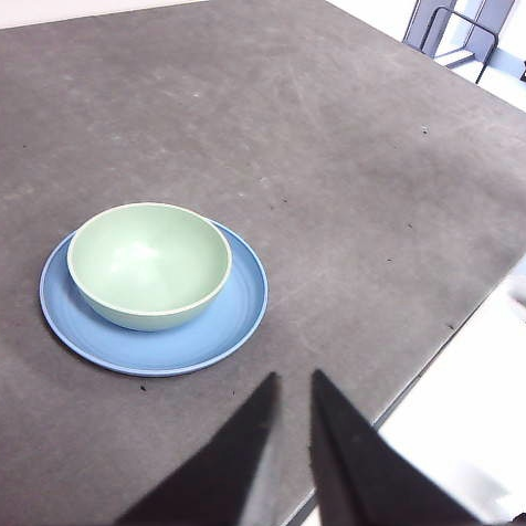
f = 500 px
(1) Find the true width of the green bowl.
1. 5.4 inches 2. 11.7 inches
Solution: 1.
(2) I want to know how far the blue plate is from the camera.
1. 9.1 inches 2. 17.5 inches 3. 33.8 inches 4. 65.4 inches
Solution: 2.
